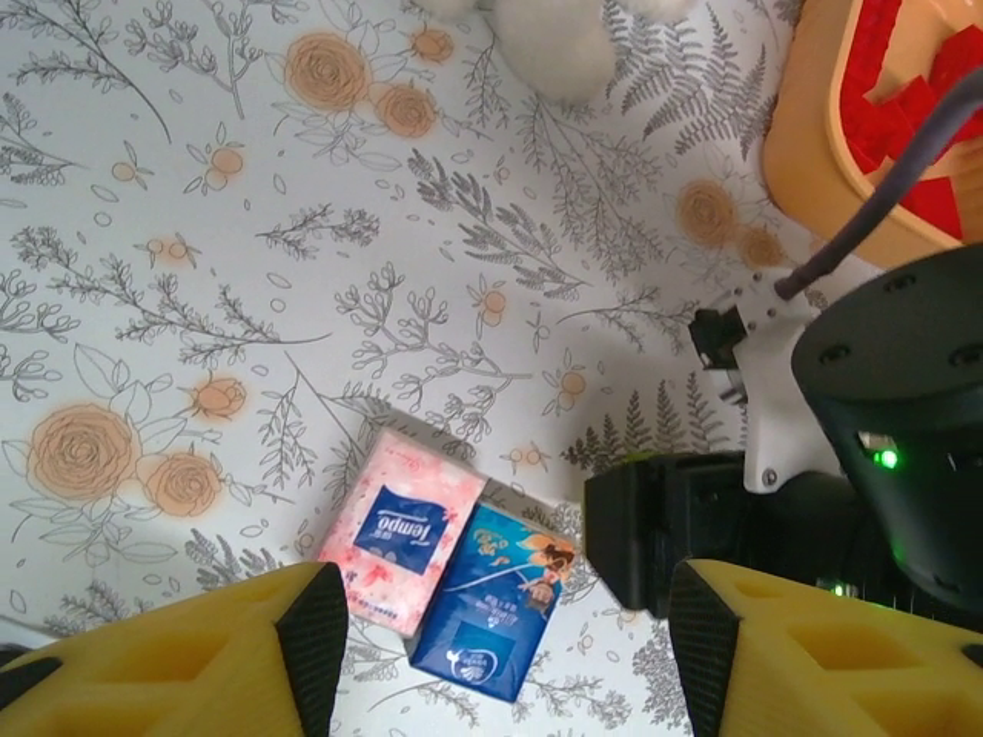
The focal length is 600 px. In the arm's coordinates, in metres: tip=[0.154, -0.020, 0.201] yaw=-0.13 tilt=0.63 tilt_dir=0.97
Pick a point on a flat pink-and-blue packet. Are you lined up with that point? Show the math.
Flat pink-and-blue packet: pixel (403, 530)
Spot straight below the gripper: (382, 491)
Error right in the image ≈ 0.008 m
Error up in the image ≈ -0.017 m
Image right, in the arm's axes = (cos(yaw), sin(yaw)) = (cos(-0.13), sin(-0.13)) = (0.992, -0.130)
Image up, in the arm's axes = (-sin(yaw), cos(yaw)) = (0.130, 0.992)
Move = error right × image right + error up × image up = 0.008 × (0.992, -0.130) + (-0.017) × (0.130, 0.992) = (0.006, -0.018) m
New position = tip + move = (0.154, -0.020) + (0.006, -0.018) = (0.160, -0.038) m
Length of the move = √(0.006² + (-0.018)²) = 0.019 m
Lined up (within 0.02 m)? 0.019 < 0.02, so yes
